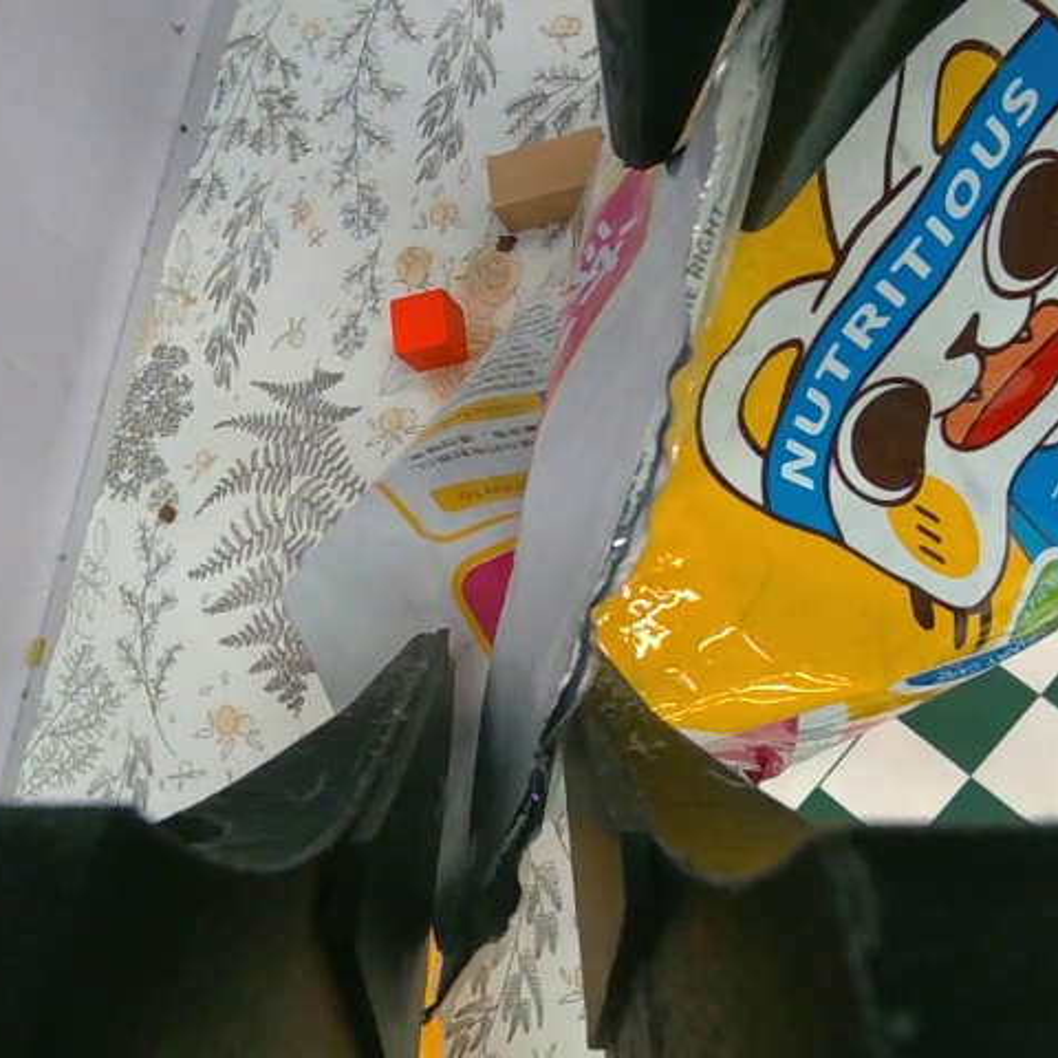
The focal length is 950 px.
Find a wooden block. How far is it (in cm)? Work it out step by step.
Location: (536, 175)
Edges: (539, 144), (561, 220)
Size in the image = √((561 - 539)² + (220 - 144)²) = 79 px
True size ≈ 3.2 cm
Distance from the camera = focal length × true size / size in the image = 950 × 3.2 / 79 = 38.5 cm
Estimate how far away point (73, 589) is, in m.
0.470
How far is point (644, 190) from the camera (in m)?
0.140
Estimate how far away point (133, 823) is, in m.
0.035
